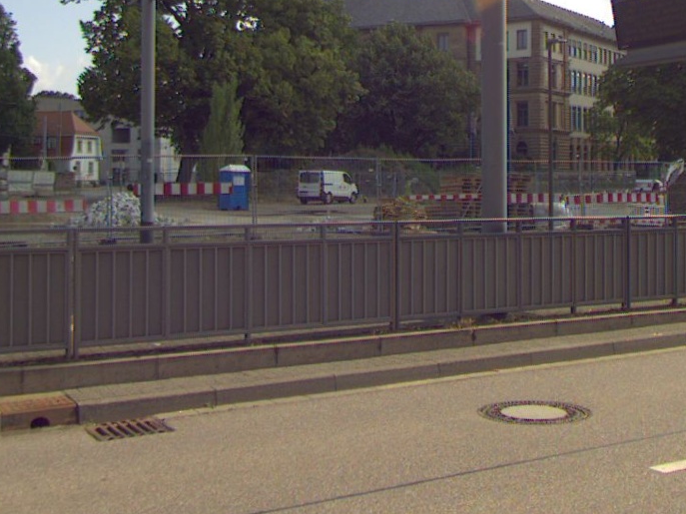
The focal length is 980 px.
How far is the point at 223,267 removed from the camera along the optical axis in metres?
8.07

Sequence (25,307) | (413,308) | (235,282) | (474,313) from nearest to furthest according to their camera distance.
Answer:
(25,307) < (235,282) < (413,308) < (474,313)

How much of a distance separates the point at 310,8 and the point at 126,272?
6629cm

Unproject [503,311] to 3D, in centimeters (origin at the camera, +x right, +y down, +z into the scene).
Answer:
(155, 49, 952)

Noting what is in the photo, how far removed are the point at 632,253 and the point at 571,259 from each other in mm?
882

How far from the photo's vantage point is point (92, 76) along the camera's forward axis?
65021mm

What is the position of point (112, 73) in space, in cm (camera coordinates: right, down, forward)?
(-1496, -1146, 6318)

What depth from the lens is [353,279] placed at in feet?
28.6

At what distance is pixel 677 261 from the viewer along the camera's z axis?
10.7m

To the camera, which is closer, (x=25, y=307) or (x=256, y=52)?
(x=25, y=307)

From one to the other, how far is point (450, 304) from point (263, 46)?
180 feet

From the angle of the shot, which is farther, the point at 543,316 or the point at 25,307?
the point at 543,316

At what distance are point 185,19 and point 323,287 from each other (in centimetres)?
5240

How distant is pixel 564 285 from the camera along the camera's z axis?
9.87m

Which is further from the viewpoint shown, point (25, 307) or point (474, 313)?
point (474, 313)

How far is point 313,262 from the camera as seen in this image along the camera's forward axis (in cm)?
839

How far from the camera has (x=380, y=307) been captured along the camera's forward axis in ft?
28.9

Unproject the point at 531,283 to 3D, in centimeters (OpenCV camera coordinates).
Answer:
(185, 24, 968)

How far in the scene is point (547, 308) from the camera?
9.79m

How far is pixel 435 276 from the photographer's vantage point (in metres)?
9.08

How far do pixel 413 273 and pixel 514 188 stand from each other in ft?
69.1

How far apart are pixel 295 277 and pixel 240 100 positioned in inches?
1710

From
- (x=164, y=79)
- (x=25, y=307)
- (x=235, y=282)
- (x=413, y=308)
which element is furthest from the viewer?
(x=164, y=79)
